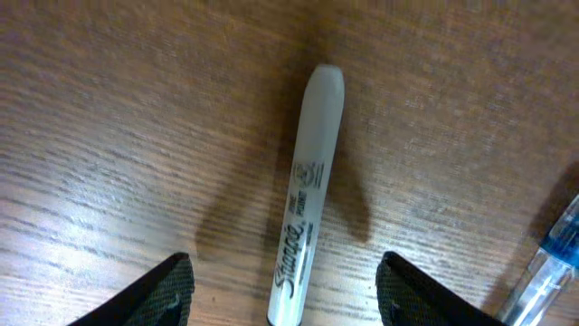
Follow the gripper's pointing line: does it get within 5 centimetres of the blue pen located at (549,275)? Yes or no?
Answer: no
